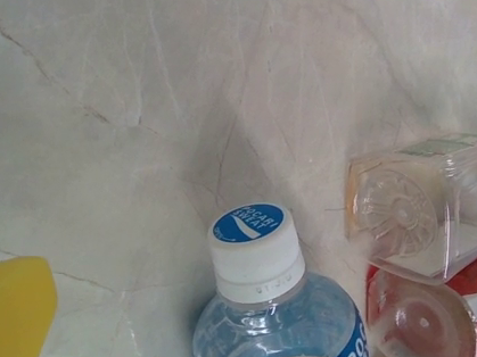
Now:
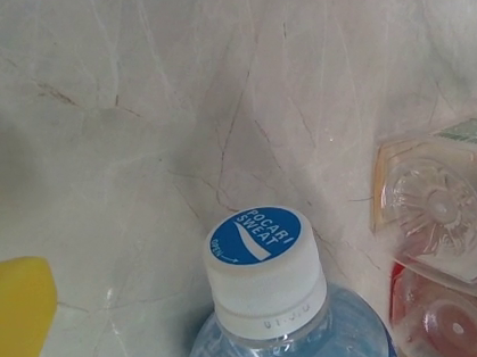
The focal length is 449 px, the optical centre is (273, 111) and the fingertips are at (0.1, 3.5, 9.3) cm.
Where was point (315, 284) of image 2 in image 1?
[296, 260]
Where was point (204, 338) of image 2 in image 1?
[205, 322]
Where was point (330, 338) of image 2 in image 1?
[308, 307]
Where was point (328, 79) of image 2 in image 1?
[305, 106]
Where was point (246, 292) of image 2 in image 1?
[241, 264]
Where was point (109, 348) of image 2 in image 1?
[129, 324]
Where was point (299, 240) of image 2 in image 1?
[282, 224]
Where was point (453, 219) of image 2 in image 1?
[413, 222]
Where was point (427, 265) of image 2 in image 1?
[394, 264]
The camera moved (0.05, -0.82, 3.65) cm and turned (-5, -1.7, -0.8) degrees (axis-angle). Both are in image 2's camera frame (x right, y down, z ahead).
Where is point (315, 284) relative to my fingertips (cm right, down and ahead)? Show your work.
In image 1: (296, 260)
Lens distortion: small
With the camera's turn undone = (296, 260) rotated by (5, 1.7, 0.8) degrees = (307, 218)
Disparity in y = 218 - 284 = -66 px
Pixels from centre = 218 - 111 = 107 px
Depth = (focal length × move down - pixels from centre × move ahead) / disparity = (449 × (-0.82) - 107 × 3.65) / (-66) = (-368.18 - 390.55) / (-66) = -758.73 / (-66) = 11.5 cm
Right of the camera = (x - centre x) × depth / focal length = (315 - 273) × 11.5 / 449 = 1.1 cm
Down from the camera = (y - centre y) × depth / focal length = (284 - 111) × 11.5 / 449 = 4.4 cm
From the fingertips = (right, down, depth) - fingertips = (1.1, 4.4, 11.5) - (0.1, 3.5, 9.3) = (1.0, 0.9, 2.2) cm
Is that point where the fingertips would close? no
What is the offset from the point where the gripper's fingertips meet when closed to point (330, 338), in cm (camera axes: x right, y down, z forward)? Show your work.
In image 1: (308, 307)
Lens distortion: small
With the camera's turn undone = (308, 307) rotated by (5, 1.7, 0.8) degrees = (318, 263)
Disparity in y = 263 - 338 = -75 px
Pixels from centre = 263 - 111 = 152 px
Depth = (focal length × move down - pixels from centre × move ahead) / disparity = (449 × (-0.82) - 152 × 3.65) / (-75) = (-368.18 - 554.8) / (-75) = -922.98 / (-75) = 12.3 cm
Right of the camera = (x - centre x) × depth / focal length = (330 - 273) × 12.3 / 449 = 1.6 cm
Down from the camera = (y - centre y) × depth / focal length = (338 - 111) × 12.3 / 449 = 6.2 cm
From the fingertips = (right, down, depth) - fingertips = (1.6, 6.2, 12.3) - (0.1, 3.5, 9.3) = (1.5, 2.7, 3.0) cm
Is that point where the fingertips would close? no
